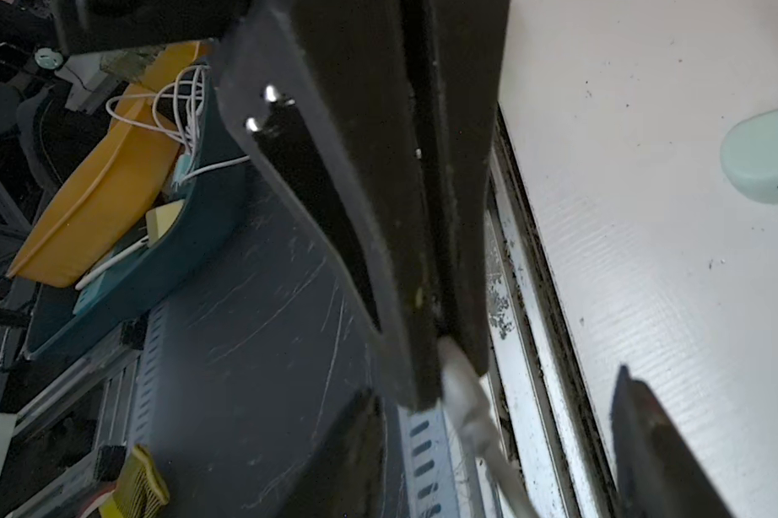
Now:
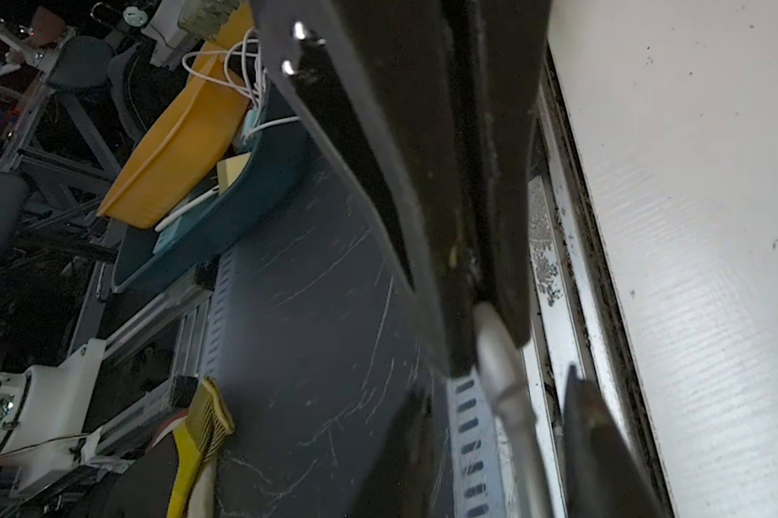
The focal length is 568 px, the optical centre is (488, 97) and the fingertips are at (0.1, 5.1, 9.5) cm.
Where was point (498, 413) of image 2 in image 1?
[463, 440]
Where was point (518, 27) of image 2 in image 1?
[474, 87]
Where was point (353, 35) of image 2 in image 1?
[329, 99]
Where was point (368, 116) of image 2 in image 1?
[340, 172]
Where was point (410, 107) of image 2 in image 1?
[379, 162]
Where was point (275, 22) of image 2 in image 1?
[244, 84]
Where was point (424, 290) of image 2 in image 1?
[392, 330]
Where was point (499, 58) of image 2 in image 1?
[457, 114]
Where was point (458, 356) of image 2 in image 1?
[424, 390]
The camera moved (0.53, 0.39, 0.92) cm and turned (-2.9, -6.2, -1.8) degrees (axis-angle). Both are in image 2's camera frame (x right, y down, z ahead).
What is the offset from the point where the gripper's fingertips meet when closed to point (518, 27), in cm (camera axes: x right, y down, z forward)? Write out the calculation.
Same point in image 1: (474, 87)
Lens distortion: small, but non-square pixels can throw off triangulation
Depth by eye ≈ 11.4 cm
Right of the camera = (x - centre x) × depth / focal length = (518 - 488) × 11.4 / 568 = 0.6 cm
Down from the camera = (y - centre y) × depth / focal length = (27 - 97) × 11.4 / 568 = -1.4 cm
Offset = (right, down, depth) - fingertips = (0.6, -1.4, 11.4) - (0.1, 5.1, 9.5) = (0.5, -6.5, 1.9) cm
Between the fingers? no
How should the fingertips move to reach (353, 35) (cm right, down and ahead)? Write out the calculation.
Same point in image 1: (329, 99)
Lens distortion: small
With the camera's turn undone = (329, 99) rotated by (2.9, 6.2, 1.8) degrees = (394, 67)
Parallax in x = 394 - 353 = 41 px
Pixels from centre = 394 - 488 = -94 px
Depth = (focal length × move right - pixels from centre × move ahead) / parallax = (568 × 0.53 - (-94) × 0.92) / 41 = (301.04 - (-86.48)) / 41 = 387.52 / 41 = 9.5 cm
Right of the camera = (x - centre x) × depth / focal length = (353 - 488) × 9.5 / 568 = -2.3 cm
Down from the camera = (y - centre y) × depth / focal length = (35 - 97) × 9.5 / 568 = -1.0 cm
Offset = (right, down, depth) - fingertips = (-2.3, -1.0, 9.5) - (0.1, 5.1, 9.5) = (-2.4, -6.1, 0.0) cm
Between the fingers? no
